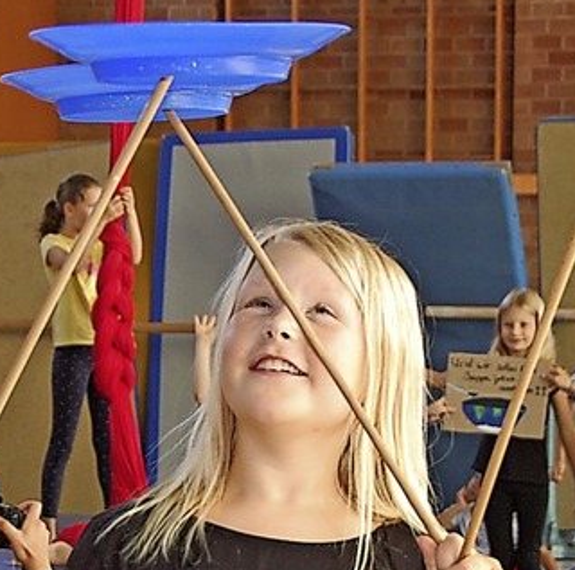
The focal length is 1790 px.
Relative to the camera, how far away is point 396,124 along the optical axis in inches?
415

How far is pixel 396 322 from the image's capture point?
1553 mm

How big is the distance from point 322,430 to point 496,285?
3744mm

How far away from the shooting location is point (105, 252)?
3664 mm

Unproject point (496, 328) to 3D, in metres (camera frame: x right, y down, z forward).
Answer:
(0.58, 0.12, 5.02)

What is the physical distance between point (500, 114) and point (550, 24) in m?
0.57

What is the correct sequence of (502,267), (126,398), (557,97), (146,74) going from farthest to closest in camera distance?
(557,97), (502,267), (126,398), (146,74)

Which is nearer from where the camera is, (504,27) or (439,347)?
(439,347)

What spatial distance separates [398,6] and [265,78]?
30.5ft

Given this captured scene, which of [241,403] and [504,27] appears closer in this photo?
[241,403]

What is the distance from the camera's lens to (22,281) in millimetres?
6392

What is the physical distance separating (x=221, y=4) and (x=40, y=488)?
5.29 metres

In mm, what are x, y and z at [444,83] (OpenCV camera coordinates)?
(907, -1163, 10514)

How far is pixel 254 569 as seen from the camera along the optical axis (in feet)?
4.80

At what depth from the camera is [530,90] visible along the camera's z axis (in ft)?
33.8

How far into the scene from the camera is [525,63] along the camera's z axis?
10.3 metres

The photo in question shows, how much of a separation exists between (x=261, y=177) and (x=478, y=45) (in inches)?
197

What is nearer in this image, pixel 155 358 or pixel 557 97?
pixel 155 358

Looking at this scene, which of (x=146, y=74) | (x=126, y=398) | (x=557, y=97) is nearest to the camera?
(x=146, y=74)

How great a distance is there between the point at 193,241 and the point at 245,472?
14.2ft

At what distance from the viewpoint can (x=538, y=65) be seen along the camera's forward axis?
10299 millimetres

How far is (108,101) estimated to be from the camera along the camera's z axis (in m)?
1.44

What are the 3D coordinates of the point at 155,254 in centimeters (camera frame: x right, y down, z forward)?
(-44, -10, 591)
